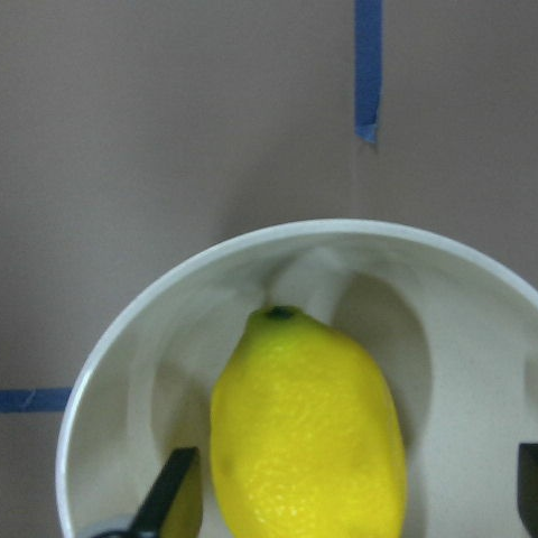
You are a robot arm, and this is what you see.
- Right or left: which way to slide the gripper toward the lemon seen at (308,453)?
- Left
